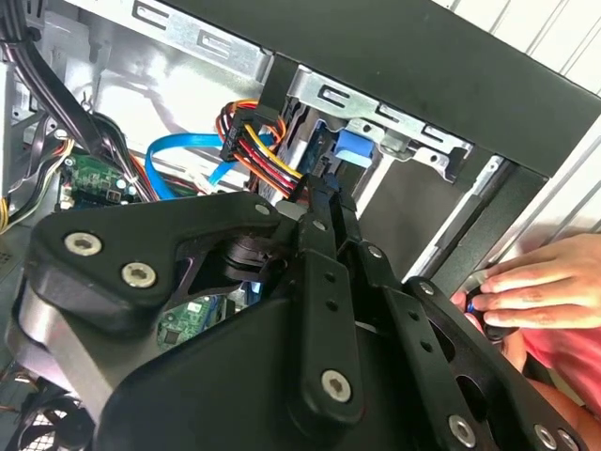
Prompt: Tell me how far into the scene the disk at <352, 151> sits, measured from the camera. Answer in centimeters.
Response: Depth: 16.8 centimeters.

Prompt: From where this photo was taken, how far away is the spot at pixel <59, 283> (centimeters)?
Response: Somewhere near 6.4 centimeters.

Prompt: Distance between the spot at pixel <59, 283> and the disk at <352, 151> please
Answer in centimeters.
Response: Roughly 13.0 centimeters in a straight line.

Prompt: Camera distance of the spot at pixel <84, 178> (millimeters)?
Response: Depth: 315 millimeters.

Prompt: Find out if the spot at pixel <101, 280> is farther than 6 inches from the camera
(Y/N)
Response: N.

